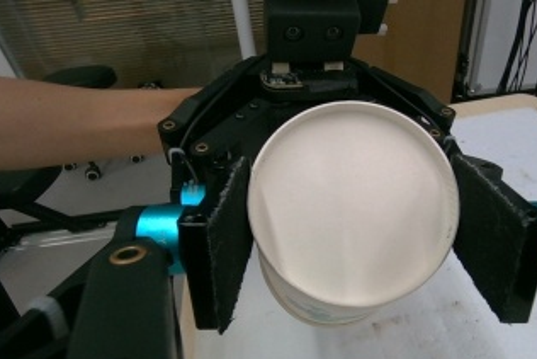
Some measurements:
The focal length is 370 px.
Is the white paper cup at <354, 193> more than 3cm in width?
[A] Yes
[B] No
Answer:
A
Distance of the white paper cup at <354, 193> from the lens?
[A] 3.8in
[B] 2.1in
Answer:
A
